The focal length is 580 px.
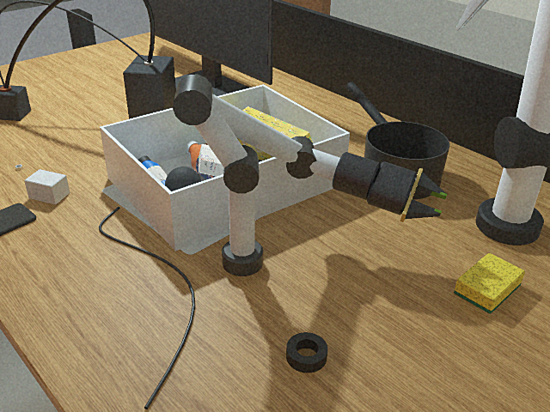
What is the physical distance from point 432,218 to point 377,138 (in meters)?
0.236

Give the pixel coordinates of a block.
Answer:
(47, 186)

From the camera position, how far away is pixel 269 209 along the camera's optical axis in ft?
3.687

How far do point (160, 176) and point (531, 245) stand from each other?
2.329ft

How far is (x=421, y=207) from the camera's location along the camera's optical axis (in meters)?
0.938

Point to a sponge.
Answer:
[489, 282]

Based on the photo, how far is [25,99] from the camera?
145.8cm

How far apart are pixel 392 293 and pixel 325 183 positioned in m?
0.317

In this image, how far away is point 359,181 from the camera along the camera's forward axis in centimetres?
95.2

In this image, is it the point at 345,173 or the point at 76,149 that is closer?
the point at 345,173

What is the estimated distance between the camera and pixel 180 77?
65.93 inches

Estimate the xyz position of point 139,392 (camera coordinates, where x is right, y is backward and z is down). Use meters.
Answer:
(-0.181, -0.778, 0.250)

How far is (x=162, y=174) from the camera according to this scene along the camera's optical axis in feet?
3.757

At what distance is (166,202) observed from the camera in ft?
3.239

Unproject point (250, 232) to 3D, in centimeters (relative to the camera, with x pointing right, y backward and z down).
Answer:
(-4.0, -94.5, 4.3)

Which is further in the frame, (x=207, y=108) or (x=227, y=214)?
(x=227, y=214)

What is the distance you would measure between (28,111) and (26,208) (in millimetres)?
463

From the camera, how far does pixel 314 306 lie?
0.920 m

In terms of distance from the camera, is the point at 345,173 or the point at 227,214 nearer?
the point at 345,173
